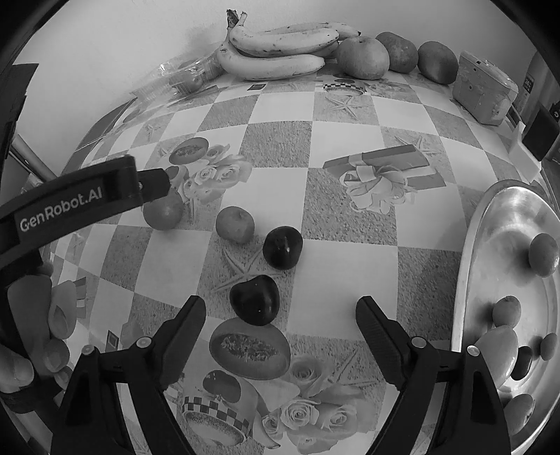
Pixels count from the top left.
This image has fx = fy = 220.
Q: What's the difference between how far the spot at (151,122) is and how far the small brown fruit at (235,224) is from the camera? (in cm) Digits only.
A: 12.9
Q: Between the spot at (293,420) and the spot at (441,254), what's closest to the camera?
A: spot at (293,420)
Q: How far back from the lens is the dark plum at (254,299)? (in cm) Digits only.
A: 11.2
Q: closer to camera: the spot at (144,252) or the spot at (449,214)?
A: spot at (449,214)
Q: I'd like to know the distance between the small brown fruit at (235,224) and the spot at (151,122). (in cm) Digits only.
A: 28.5
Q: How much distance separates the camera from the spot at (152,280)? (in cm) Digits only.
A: 15.5
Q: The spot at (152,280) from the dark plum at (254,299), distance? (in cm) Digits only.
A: 10.2
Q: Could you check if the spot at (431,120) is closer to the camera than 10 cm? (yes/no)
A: No
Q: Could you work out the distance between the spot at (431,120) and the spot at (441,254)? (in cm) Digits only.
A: 16.0
